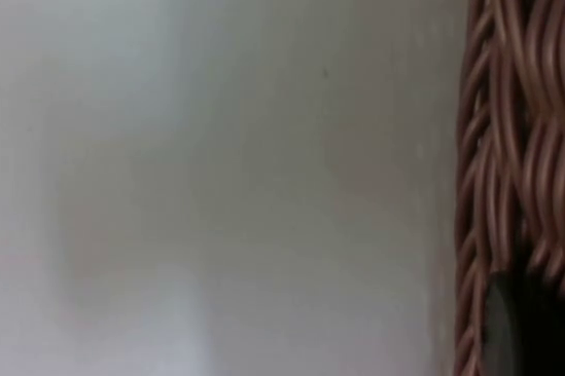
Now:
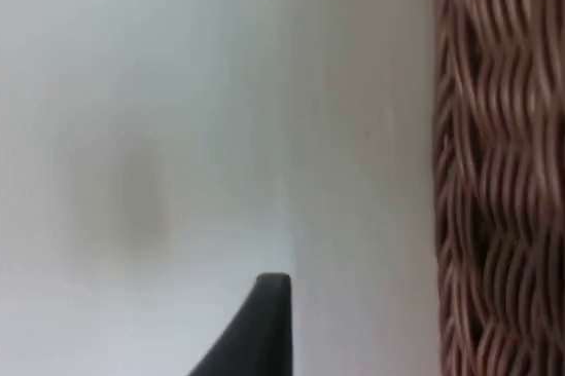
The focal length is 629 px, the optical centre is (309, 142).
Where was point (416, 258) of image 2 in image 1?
[383, 219]
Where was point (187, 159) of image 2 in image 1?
[74, 102]
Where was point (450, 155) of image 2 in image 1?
moved
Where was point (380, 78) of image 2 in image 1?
[332, 0]
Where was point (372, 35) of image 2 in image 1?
out of view
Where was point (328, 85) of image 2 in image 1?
[264, 9]
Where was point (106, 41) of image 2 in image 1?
out of view
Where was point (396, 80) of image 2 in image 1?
[354, 3]
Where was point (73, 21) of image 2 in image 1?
out of view
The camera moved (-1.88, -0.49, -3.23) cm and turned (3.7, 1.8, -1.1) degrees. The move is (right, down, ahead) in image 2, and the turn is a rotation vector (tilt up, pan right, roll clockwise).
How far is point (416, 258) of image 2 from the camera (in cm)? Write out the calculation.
Same point in image 1: (383, 219)
Lens distortion: small
Corrected for the turn = (383, 219) rotated by (-3.7, -1.8, 1.1) degrees = (362, 262)
Disparity in x = 362 - 416 = -54 px
Pixels from centre = 362 - 309 = 53 px
Depth = (focal length * move right - pixels from centre * move ahead) / disparity = (629 * (-1.88) - 53 * (-3.23)) / (-54) = (-1182.52 - (-171.19)) / (-54) = -1011.33 / (-54) = 18.7 cm
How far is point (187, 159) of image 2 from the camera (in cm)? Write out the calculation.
Same point in image 1: (74, 102)
Lens distortion: small
Corrected for the turn = (74, 102) rotated by (-3.7, -1.8, 1.1) degrees = (52, 138)
Disparity in x = 52 - 187 = -135 px
Pixels from centre = 52 - 309 = -257 px
Depth = (focal length * move right - pixels from centre * move ahead) / disparity = (629 * (-1.88) - (-257) * (-3.23)) / (-135) = (-1182.52 - 830.11) / (-135) = -2012.63 / (-135) = 14.9 cm
